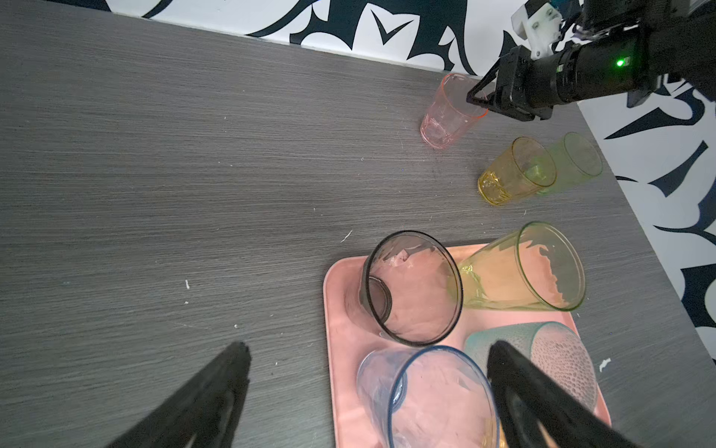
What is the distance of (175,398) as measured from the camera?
69mm

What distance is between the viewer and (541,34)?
32.4 cm

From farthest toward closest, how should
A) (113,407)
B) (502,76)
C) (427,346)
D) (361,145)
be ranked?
(361,145) → (502,76) → (113,407) → (427,346)

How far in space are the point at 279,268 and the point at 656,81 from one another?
0.424 m

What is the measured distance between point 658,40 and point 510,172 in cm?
18.8

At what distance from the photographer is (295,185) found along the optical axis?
350 millimetres

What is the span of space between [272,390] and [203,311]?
4.23 inches

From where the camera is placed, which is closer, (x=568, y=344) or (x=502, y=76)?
(x=568, y=344)

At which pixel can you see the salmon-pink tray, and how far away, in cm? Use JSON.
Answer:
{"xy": [341, 349], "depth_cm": 29.0}

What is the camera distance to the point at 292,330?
0.933ft

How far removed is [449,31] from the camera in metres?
0.510

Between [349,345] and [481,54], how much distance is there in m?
0.621

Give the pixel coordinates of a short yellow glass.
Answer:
[511, 174]

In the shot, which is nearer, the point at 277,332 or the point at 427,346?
the point at 427,346

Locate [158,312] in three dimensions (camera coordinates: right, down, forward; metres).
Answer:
(-0.214, 0.095, 0.255)

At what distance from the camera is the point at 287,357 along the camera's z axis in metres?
0.274

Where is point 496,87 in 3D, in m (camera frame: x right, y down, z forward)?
(0.179, -0.163, 0.346)

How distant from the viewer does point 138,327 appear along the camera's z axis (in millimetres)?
247

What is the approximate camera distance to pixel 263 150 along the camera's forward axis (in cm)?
35.5

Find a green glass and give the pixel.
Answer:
(573, 159)
